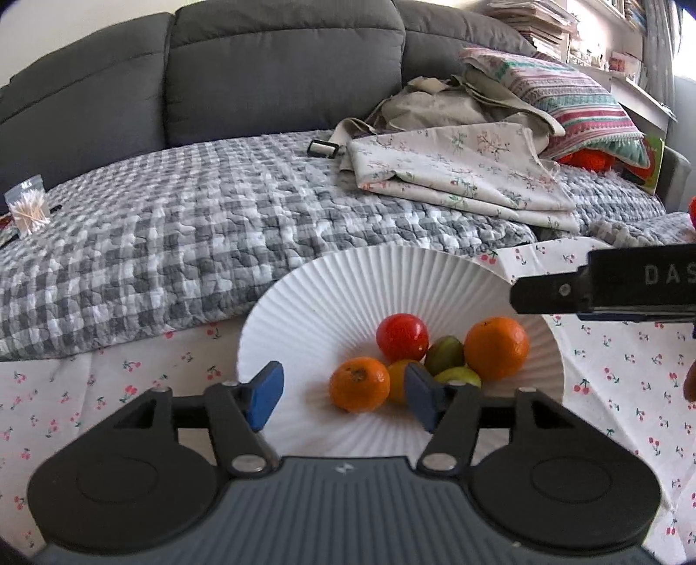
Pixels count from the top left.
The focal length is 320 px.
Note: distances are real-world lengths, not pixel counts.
Query: Based on this photo, what's the distance between pixel (156, 265) and pixel (525, 403)? Answer in a sentence.
Result: My estimate is 280 millimeters.
Query: Need the closer of pixel (165, 443) and pixel (434, 95) to the camera. Answer in a sentence.
Result: The nearer one is pixel (165, 443).
Query: Please tell me the depth of pixel (140, 171) as seen from the camera. Tell me briefly.
Result: Close to 470 millimeters.
Query: Tell me the distance between the camera and pixel (215, 353). Tell me briefly.
Result: Approximately 234 millimeters.
Query: Okay, pixel (156, 265) versus pixel (197, 41): which one's closer to the camera? Answer in a sentence.
Result: It looks like pixel (156, 265) is nearer.
